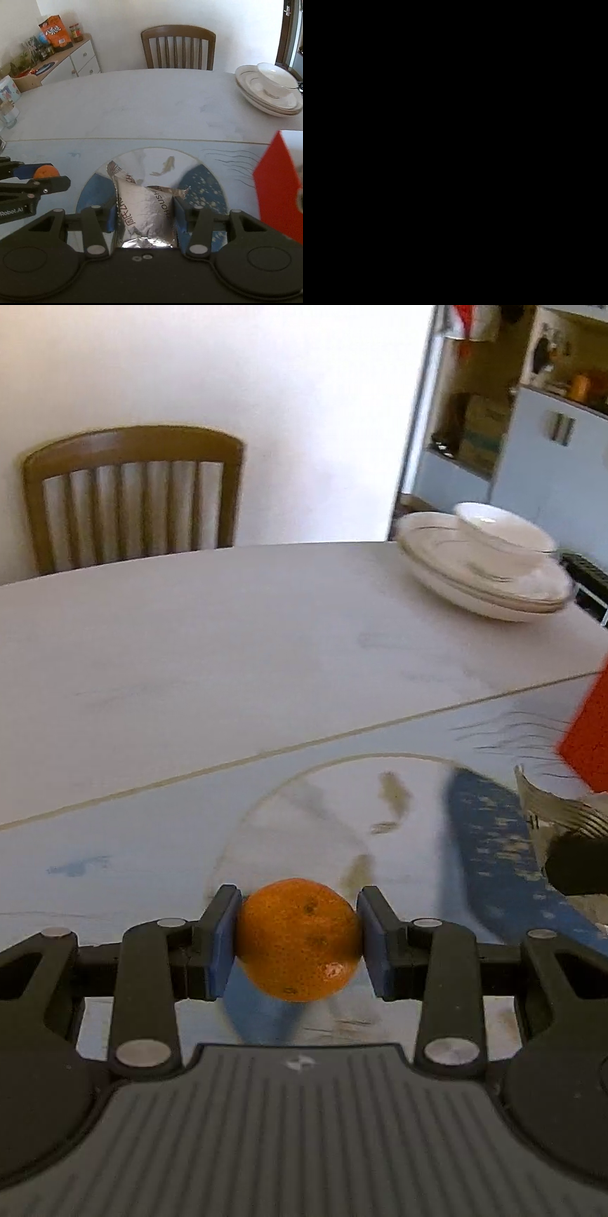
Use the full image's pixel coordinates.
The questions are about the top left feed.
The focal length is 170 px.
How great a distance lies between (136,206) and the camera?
114 mm

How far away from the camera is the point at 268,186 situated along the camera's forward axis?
0.666 ft

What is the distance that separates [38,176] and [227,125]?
13.47 inches

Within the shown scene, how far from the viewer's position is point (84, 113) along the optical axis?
420 mm

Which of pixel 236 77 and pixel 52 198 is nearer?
pixel 52 198

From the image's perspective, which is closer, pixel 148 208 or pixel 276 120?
pixel 148 208

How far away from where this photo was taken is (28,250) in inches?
1.73

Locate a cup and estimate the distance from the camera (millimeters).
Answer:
(8,114), 460 millimeters

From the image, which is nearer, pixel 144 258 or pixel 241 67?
pixel 144 258

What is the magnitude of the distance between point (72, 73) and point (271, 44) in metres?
1.274

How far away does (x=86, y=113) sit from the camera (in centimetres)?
41.8

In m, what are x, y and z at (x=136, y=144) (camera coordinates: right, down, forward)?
(-0.028, -0.013, 0.333)

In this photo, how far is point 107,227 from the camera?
0.095 m

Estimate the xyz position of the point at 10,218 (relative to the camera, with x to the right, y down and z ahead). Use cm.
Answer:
(-10.8, 4.9, 9.2)

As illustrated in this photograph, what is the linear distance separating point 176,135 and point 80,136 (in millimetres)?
211

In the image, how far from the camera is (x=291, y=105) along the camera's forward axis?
0.311 meters

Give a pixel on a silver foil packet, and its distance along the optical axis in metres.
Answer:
(144, 209), 0.113 metres

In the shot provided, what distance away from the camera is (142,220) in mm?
109

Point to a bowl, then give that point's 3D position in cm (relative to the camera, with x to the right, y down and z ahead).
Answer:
(270, 91), at (28.2, -14.6, 32.2)

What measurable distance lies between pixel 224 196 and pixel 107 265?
23.9 cm

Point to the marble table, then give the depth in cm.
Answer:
(140, 99), 42.0 cm

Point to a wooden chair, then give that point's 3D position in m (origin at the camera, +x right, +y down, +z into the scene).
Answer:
(177,47), at (0.166, -0.665, 0.951)
